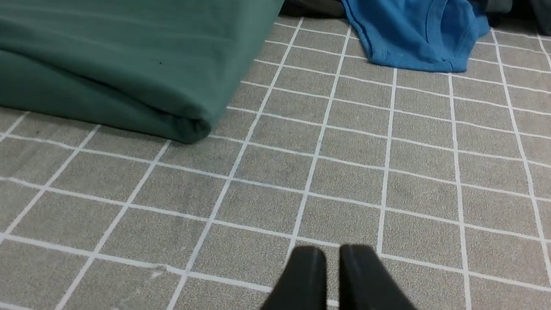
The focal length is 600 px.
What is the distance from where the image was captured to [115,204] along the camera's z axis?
1.105 ft

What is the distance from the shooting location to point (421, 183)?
0.379 m

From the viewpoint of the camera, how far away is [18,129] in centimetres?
38.6

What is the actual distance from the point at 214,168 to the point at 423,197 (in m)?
0.131

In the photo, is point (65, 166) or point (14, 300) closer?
point (14, 300)

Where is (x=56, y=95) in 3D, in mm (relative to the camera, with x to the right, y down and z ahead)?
(-138, -38, 386)

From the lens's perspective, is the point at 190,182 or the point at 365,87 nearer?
the point at 190,182

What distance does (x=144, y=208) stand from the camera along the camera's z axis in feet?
1.102

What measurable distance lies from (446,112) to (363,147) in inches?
3.59

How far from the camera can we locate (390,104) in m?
0.457

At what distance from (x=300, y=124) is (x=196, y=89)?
0.082m

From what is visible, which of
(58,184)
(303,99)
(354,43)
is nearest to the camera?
(58,184)

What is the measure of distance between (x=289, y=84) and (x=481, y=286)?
0.731ft

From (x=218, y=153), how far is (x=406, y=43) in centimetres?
22.9

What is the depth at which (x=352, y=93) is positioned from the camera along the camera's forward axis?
465mm

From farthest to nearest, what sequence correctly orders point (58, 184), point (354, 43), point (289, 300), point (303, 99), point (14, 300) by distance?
point (354, 43)
point (303, 99)
point (58, 184)
point (14, 300)
point (289, 300)

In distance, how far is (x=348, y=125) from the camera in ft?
1.396

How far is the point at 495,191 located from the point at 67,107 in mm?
279

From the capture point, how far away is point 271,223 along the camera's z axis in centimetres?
33.5

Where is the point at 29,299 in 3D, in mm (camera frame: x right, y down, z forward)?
(-111, 65, 282)

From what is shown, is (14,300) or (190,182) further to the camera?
(190,182)

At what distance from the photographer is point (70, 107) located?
389mm

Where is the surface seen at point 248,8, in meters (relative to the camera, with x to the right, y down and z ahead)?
(-0.022, -0.120, 0.485)
